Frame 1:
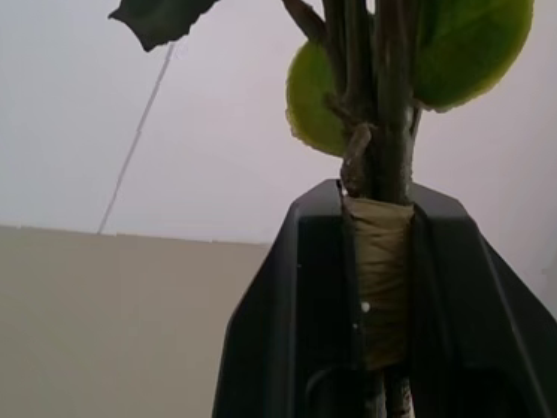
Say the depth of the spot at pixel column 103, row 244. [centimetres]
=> 63.1
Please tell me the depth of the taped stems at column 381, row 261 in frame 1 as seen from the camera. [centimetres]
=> 8.1
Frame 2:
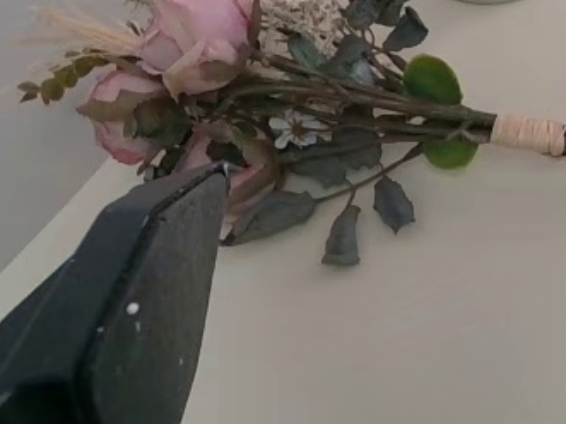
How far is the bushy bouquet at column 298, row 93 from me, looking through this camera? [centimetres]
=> 24.1
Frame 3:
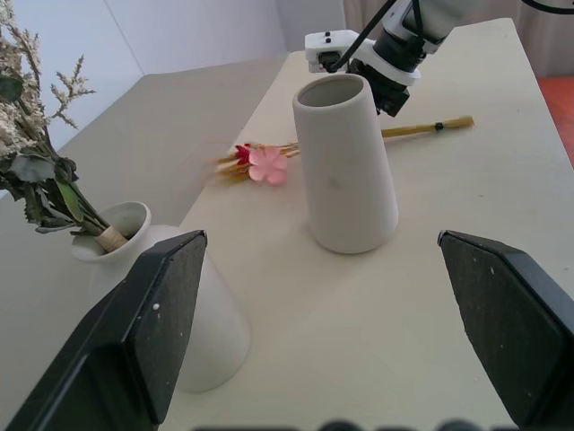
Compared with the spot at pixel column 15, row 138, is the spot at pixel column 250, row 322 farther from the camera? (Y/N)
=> Y
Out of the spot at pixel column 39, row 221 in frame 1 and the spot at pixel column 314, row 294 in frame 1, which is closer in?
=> spot at pixel column 314, row 294 in frame 1
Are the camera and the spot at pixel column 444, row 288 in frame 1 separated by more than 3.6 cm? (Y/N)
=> Y
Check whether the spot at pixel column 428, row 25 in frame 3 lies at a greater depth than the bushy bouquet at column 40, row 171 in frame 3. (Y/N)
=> Y
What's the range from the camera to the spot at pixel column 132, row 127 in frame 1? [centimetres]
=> 59.8
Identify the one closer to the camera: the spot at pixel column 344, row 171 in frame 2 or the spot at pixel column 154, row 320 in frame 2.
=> spot at pixel column 154, row 320 in frame 2
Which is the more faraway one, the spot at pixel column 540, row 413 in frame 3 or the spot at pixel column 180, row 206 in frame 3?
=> spot at pixel column 180, row 206 in frame 3
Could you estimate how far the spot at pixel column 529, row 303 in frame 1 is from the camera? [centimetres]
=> 6.9
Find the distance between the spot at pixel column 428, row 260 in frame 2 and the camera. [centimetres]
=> 24.5
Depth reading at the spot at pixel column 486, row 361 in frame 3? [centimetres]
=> 8.1
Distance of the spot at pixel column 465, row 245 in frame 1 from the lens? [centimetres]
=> 7.6
